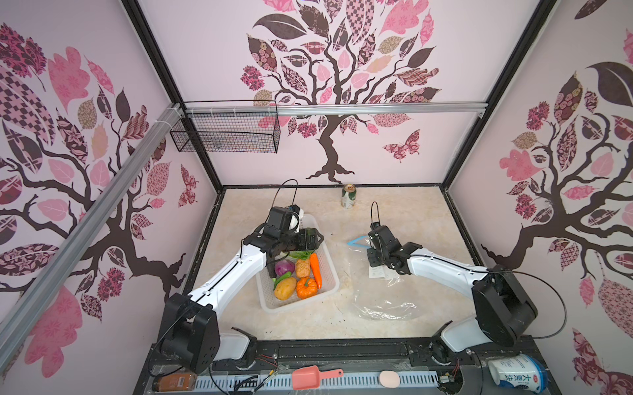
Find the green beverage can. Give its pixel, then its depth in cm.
(348, 196), 106.7 cm
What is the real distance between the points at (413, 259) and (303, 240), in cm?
32.1
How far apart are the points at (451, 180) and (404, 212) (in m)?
0.332
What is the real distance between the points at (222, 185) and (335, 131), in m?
0.666
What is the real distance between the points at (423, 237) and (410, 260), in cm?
49.0
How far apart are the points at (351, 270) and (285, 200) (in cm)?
48.8
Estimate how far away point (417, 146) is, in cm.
112.6
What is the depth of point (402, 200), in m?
1.184
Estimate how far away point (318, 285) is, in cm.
88.8
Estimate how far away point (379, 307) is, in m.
0.833
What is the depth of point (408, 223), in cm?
109.2
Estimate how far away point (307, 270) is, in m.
0.896
